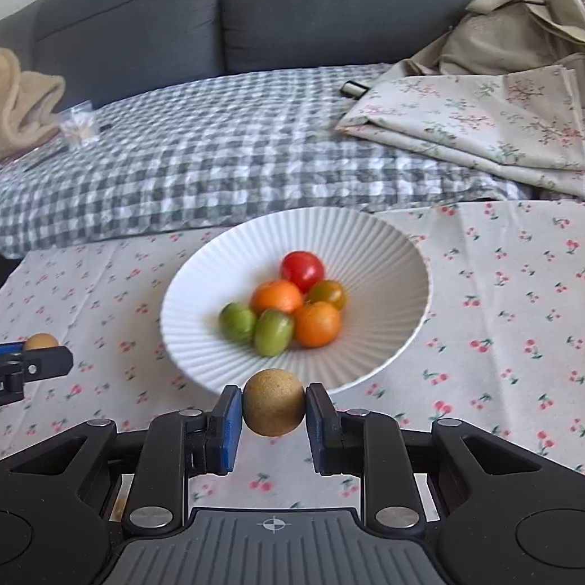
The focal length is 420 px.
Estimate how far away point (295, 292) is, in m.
0.329
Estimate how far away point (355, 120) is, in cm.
44.8
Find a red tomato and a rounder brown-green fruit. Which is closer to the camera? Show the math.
Red tomato: at (303, 270), depth ≈ 34.6 cm
Rounder brown-green fruit: at (273, 402), depth ≈ 12.9 cm
Compare the depths: 12.9 < 34.6
Closer to the camera: rounder brown-green fruit
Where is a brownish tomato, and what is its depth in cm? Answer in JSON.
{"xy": [326, 293], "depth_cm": 33.0}
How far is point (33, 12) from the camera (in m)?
0.925
